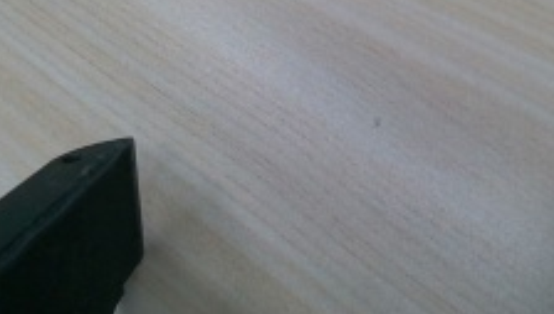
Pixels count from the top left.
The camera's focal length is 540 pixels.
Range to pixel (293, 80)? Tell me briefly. 0.114 metres or so.
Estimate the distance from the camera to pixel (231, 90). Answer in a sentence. I'd say 0.114 metres.
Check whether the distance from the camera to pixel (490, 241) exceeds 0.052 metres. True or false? True
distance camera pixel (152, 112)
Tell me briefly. Looks like 0.113 metres.
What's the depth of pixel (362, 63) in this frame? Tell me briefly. Around 0.114 metres.
